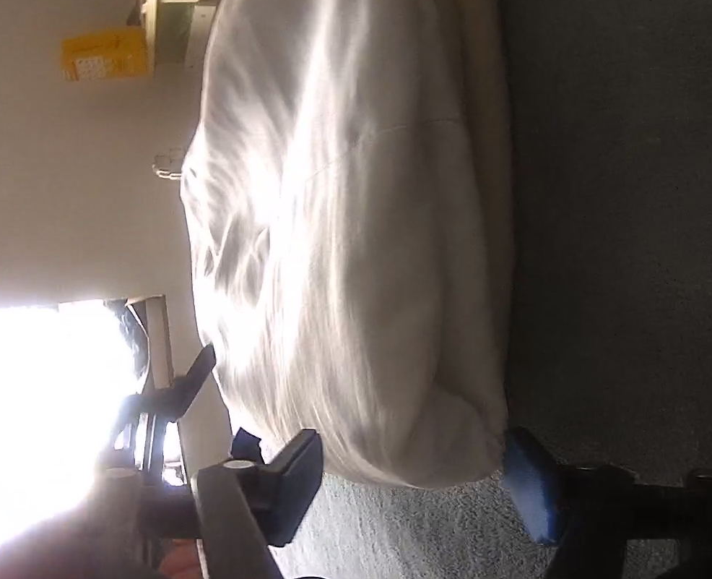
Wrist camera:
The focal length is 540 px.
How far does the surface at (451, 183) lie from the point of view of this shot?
Measured from the camera, the surface at (451, 183) is 14.4 cm away.

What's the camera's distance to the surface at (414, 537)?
The surface at (414, 537) sits 23.7 cm from the camera.

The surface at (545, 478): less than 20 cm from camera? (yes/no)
Yes.

